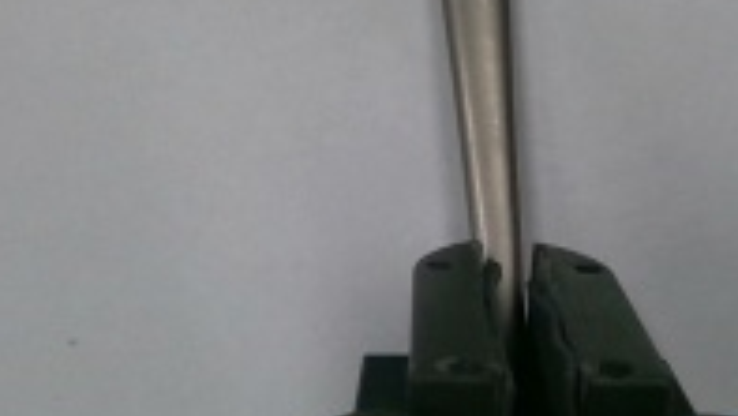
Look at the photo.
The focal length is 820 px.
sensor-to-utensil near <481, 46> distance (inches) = 4.8
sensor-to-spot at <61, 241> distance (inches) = 4.6
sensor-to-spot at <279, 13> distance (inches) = 5.0
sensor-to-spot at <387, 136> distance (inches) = 4.7
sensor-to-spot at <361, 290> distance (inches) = 4.4
